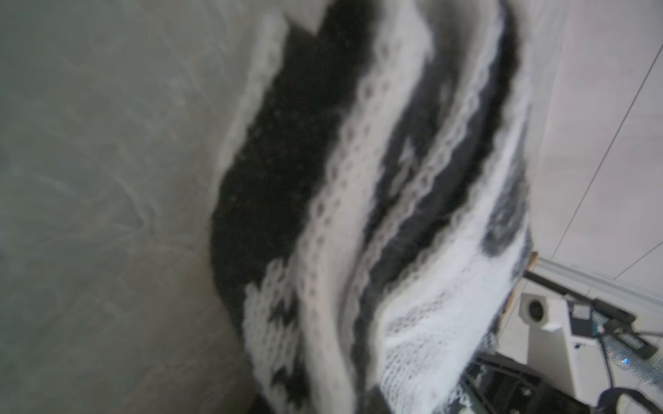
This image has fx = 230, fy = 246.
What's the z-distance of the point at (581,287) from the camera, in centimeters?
66.1

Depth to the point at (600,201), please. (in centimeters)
43.1

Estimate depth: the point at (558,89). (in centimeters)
30.8

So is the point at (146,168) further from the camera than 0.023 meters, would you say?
Yes.

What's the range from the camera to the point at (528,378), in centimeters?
22.1

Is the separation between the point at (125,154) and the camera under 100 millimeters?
Yes.

